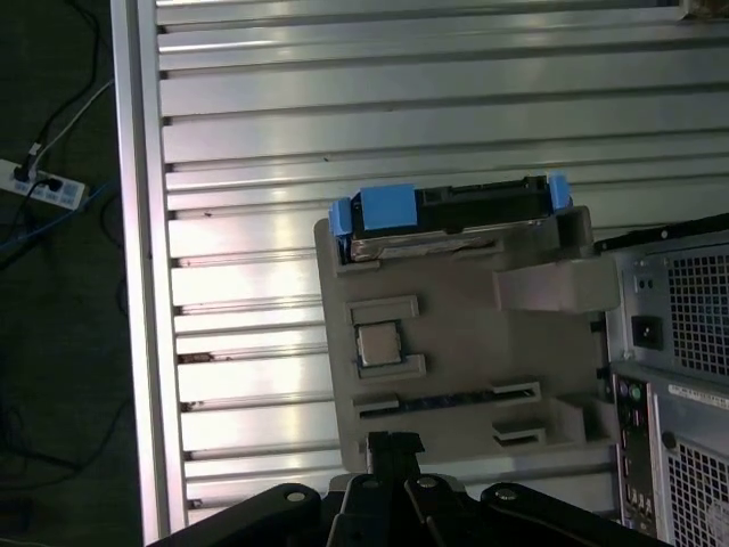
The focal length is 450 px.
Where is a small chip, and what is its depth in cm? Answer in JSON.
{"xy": [382, 347], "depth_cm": 35.8}
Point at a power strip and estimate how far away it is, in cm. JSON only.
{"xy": [40, 184], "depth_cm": 117.0}
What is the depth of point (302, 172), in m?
0.379
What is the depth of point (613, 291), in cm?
23.4
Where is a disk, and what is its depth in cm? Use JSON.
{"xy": [457, 211], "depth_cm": 22.3}
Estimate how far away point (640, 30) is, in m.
0.388
